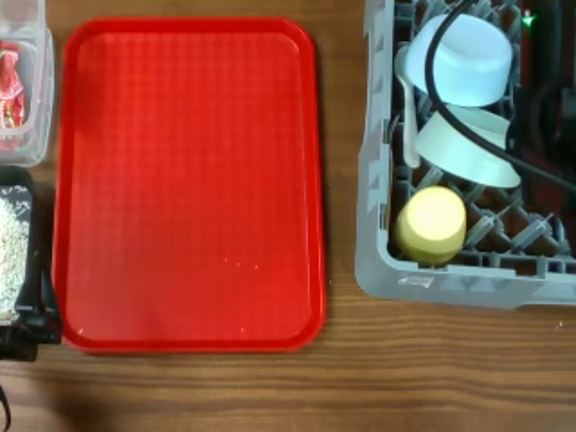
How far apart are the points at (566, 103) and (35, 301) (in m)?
0.430
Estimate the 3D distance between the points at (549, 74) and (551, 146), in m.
0.051
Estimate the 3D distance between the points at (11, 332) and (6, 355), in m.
0.047
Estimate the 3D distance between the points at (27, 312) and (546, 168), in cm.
41.5
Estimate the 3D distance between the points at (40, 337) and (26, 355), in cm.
2.5
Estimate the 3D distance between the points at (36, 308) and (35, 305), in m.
0.004
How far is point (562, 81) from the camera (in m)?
0.507
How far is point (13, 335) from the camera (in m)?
0.680
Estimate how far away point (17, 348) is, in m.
0.688
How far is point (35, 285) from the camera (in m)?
0.699
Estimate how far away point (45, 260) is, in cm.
73.5
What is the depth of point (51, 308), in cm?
73.4
